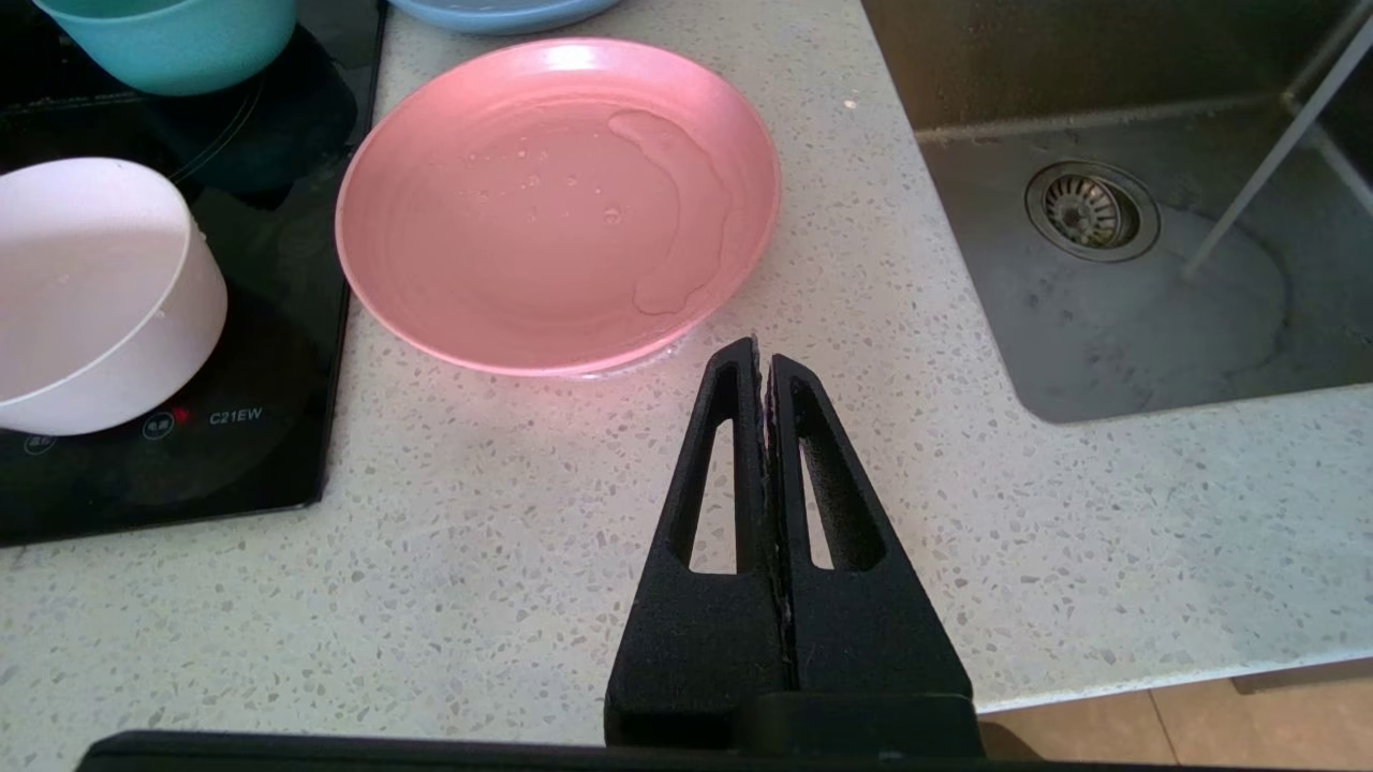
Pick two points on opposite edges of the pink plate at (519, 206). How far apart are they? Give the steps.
Real size: about 19.0 cm
Edge pixels: (338, 206), (778, 206)
Size in pixels = 778 - 338 = 440 px
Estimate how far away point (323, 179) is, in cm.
36.5
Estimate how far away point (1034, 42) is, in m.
0.607
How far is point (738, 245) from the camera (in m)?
0.306
